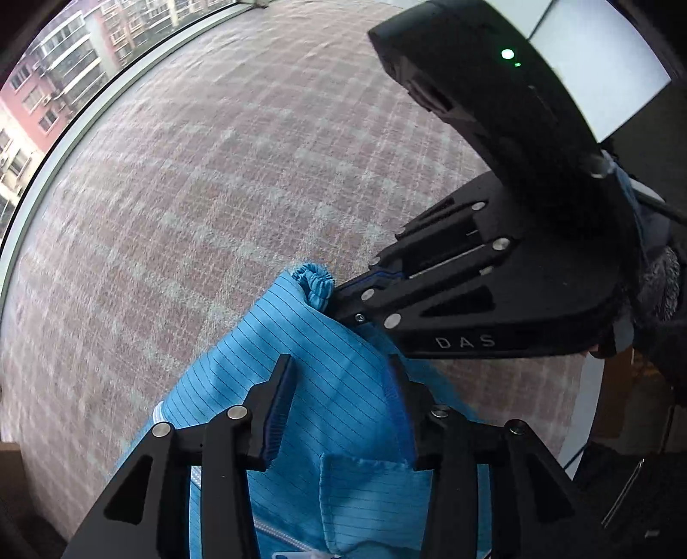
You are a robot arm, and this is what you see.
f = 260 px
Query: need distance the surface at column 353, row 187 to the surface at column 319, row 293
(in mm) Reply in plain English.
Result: The distance from the surface at column 353, row 187 to the surface at column 319, row 293 is 86 millimetres.
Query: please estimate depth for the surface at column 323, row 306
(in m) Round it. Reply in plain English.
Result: The z-distance from the camera to the surface at column 323, row 306 is 0.13 metres.
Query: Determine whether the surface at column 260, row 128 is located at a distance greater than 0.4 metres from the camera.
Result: no
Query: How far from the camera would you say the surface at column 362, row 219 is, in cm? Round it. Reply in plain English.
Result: The surface at column 362, row 219 lies at roughly 17 centimetres from the camera.
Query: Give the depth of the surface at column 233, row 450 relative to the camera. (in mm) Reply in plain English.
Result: Seen from the camera, the surface at column 233, row 450 lies at a depth of 59 millimetres.
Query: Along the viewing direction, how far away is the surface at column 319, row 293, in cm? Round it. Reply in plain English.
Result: The surface at column 319, row 293 appears at a camera distance of 13 centimetres.
